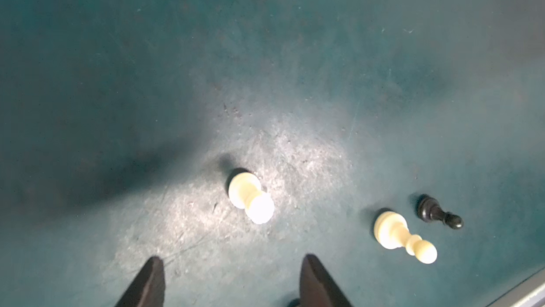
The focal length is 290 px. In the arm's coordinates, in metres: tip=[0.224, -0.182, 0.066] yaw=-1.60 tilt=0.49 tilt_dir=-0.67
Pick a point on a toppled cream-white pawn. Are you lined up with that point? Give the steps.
Toppled cream-white pawn: at (247, 197)
Spot straight below the gripper: (198, 210)
Gap right in the picture ≈ 0.020 m
Gap up in the picture ≈ 0.011 m
Picture right, in the arm's axes = (cos(yaw), sin(yaw)) = (cos(-1.60), sin(-1.60)) = (-0.029, -1.000)
Picture up, in the arm's axes = (-sin(yaw), cos(yaw)) = (1.000, -0.029)
Move = gap right × picture right + gap up × picture up = 0.020 × (-0.029, -1.000) + 0.011 × (1.000, -0.029) = (0.010, -0.020) m
New position = tip + move = (0.224, -0.182) + (0.010, -0.020) = (0.234, -0.202) m
Distance to move = √(0.010² + (-0.020)²) = 0.022 m
Lined up (within 0.02 m)? 0.022 ≥ 0.02, so no
